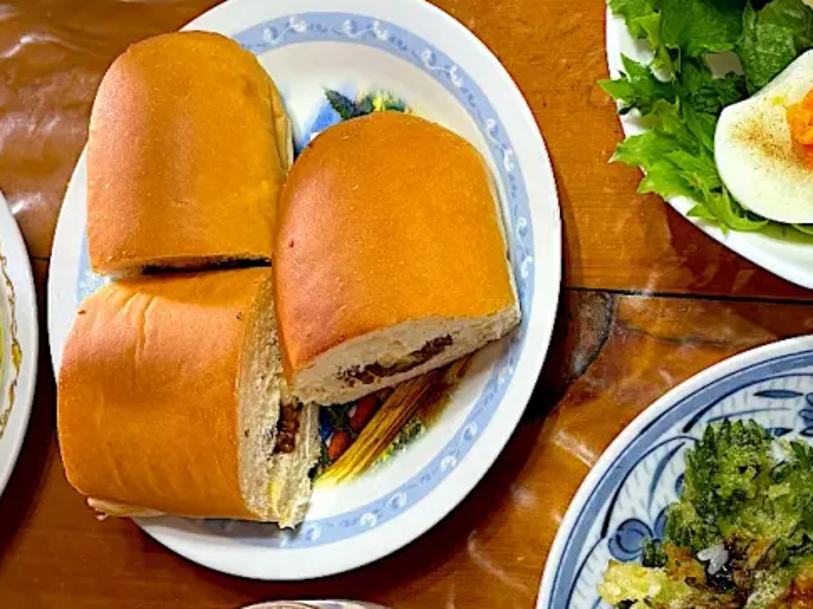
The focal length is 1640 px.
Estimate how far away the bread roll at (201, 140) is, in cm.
48.3
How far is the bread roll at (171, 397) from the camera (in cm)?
47.2
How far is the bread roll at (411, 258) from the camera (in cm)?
45.0
